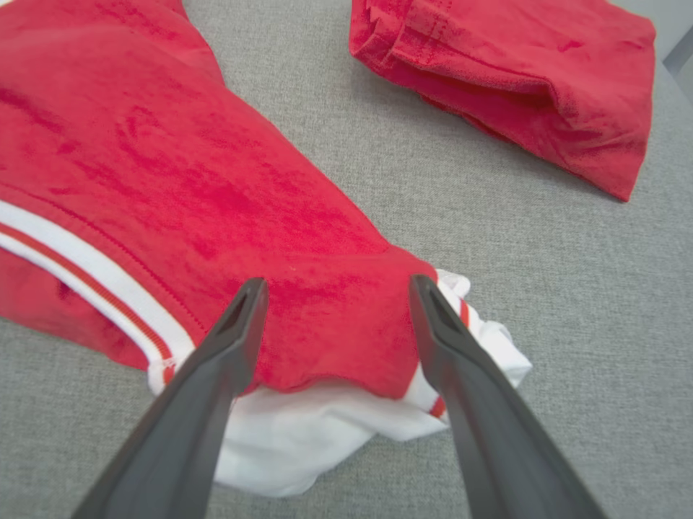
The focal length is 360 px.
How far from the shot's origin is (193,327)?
0.111m

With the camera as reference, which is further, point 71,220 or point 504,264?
point 504,264

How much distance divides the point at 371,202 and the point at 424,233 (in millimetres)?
28

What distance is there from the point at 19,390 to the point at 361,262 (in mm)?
140

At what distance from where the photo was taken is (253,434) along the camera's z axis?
0.336 feet

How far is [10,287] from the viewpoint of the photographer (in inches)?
4.47

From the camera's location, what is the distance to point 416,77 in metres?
0.179

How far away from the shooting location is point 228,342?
7.7cm

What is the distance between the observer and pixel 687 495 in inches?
5.39

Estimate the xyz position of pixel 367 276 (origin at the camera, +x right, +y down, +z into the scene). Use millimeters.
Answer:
(7, 6, 118)

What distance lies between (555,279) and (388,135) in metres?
0.106

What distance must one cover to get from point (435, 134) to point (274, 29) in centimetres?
12.7

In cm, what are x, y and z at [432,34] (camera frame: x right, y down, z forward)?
(3.8, -10.0, 15.8)

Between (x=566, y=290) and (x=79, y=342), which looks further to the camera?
(x=566, y=290)

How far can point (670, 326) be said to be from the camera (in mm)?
163

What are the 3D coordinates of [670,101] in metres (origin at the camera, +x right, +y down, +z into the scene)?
(0.229, -0.112, 0.254)

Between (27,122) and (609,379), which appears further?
(609,379)

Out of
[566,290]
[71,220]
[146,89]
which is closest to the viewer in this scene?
[71,220]

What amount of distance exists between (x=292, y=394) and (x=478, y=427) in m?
0.056

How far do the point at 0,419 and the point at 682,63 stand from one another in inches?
42.67

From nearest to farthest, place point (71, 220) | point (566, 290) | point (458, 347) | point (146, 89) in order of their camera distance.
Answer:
point (458, 347)
point (71, 220)
point (146, 89)
point (566, 290)

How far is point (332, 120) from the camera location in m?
0.190

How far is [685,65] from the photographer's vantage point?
70.6 centimetres
